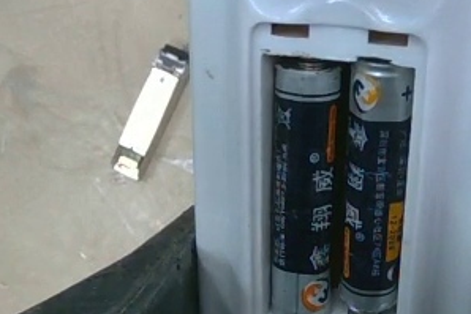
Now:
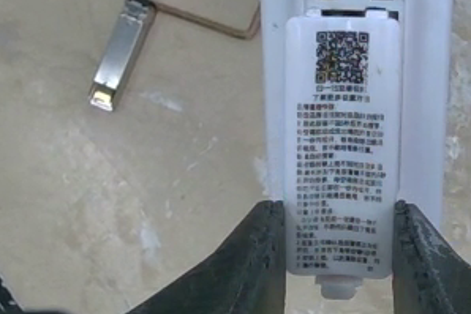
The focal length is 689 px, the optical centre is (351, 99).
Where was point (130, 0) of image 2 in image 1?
[165, 52]
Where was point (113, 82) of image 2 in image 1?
[141, 146]
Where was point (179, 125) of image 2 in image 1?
hidden
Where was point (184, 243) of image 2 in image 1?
out of view
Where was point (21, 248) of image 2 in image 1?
out of view
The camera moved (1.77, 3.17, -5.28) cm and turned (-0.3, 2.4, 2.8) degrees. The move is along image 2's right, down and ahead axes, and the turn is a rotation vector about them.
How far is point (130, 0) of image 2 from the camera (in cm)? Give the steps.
In image 1: (165, 52)
Lens distortion: small
With the camera's turn undone = (165, 52) rotated by (0.3, -2.4, -2.8) degrees = (131, 58)
Parallax in y = 58 - 0 = 58 px
Pixels from centre = 58 - 99 = -41 px
Depth = (focal length * move down - pixels from centre * move ahead) / parallax = (689 * 3.17 - (-41) * (-5.28)) / 58 = (2184.13 - 216.48) / 58 = 1967.65 / 58 = 33.9 cm
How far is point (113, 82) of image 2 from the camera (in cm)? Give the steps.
In image 1: (141, 146)
Lens distortion: small
With the camera's turn undone = (141, 146) rotated by (0.3, -2.4, -2.8) degrees = (112, 154)
Parallax in y = 154 - 82 = 72 px
Pixels from centre = 154 - 99 = 55 px
Depth = (focal length * move down - pixels from centre * move ahead) / parallax = (689 * 3.17 - 55 * (-5.28)) / 72 = (2184.13 - (-290.4)) / 72 = 2474.53 / 72 = 34.4 cm
